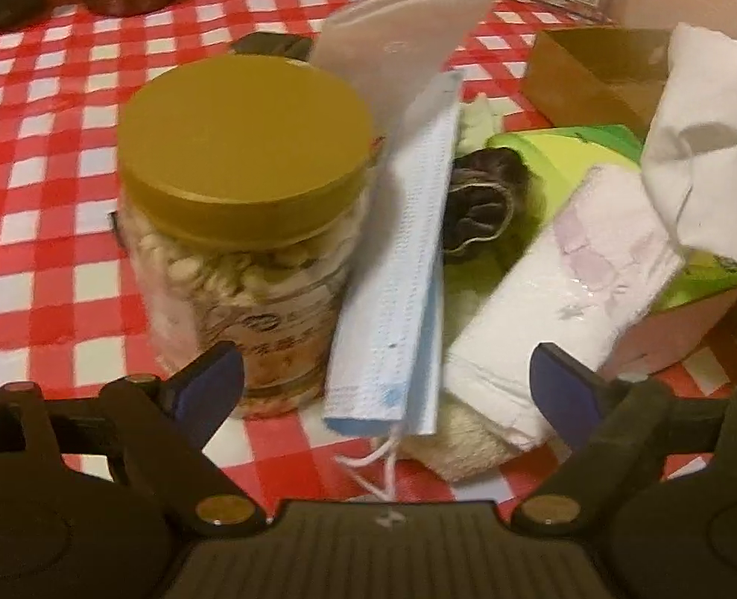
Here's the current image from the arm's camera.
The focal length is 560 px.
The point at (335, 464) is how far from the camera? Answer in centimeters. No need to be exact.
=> Roughly 25cm
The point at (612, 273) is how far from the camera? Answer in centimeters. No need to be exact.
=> Roughly 20cm
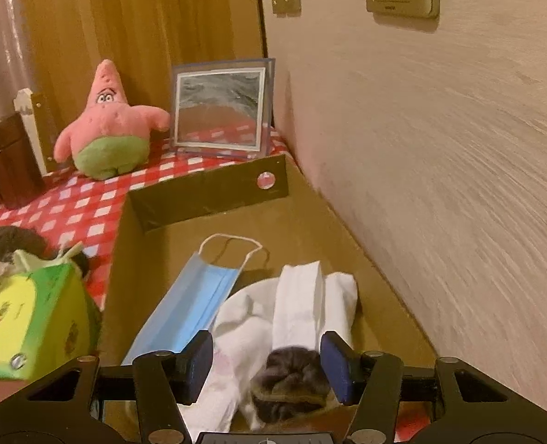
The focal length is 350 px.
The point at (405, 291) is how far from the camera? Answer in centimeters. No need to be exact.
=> Roughly 25cm
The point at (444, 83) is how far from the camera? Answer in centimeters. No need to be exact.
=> Roughly 16cm
